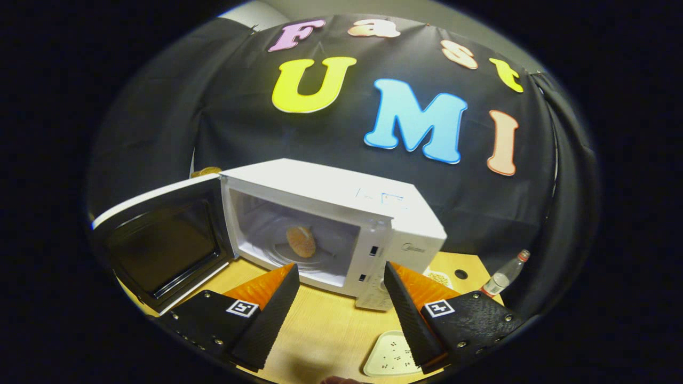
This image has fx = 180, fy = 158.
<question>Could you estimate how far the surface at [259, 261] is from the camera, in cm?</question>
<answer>33.1 cm</answer>
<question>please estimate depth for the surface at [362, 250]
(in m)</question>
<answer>0.255 m</answer>
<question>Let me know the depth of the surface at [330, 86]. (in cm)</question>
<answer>47.1 cm</answer>
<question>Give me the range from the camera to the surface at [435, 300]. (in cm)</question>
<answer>7.3 cm</answer>
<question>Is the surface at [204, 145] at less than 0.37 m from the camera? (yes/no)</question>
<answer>no</answer>
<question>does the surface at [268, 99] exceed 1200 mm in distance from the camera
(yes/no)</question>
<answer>no</answer>
